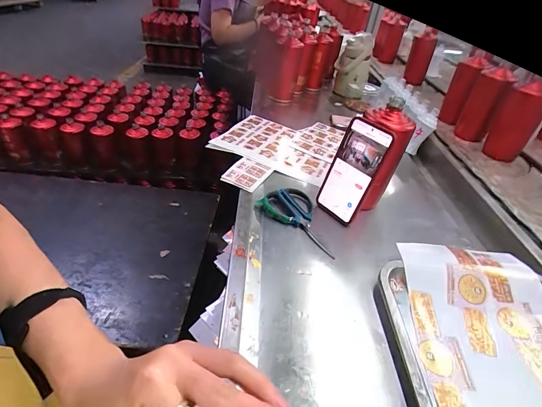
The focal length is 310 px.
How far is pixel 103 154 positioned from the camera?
4.121 ft

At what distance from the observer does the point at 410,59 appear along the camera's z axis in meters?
1.316

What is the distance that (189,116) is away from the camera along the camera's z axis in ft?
4.311

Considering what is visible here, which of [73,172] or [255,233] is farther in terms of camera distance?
[73,172]

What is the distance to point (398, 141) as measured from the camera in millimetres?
468

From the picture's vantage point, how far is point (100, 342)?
0.879ft

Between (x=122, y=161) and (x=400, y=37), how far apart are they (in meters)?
1.629

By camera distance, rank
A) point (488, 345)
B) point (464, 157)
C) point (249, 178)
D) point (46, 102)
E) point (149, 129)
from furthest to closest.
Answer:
point (46, 102), point (149, 129), point (464, 157), point (249, 178), point (488, 345)

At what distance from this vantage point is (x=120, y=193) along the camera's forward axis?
1122mm

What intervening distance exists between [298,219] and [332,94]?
0.758 metres

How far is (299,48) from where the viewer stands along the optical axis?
97.5 cm

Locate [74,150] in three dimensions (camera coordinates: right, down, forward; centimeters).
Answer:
(-79.3, -21.2, 123.5)

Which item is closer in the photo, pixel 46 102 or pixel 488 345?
pixel 488 345

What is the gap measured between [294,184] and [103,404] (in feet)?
1.574

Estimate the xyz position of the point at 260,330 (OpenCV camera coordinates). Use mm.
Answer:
(-12, 150, 360)

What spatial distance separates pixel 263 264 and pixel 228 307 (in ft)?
0.307

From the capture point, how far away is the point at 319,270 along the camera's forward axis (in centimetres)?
44.2

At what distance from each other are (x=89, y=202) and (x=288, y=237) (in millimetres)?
875

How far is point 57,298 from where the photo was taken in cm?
28.5

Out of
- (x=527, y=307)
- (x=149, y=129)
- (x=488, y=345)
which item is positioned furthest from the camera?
(x=149, y=129)

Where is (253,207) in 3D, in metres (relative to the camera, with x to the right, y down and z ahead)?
(-0.031, 0.007, 0.533)

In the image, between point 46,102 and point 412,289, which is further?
point 46,102

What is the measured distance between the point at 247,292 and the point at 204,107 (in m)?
1.200
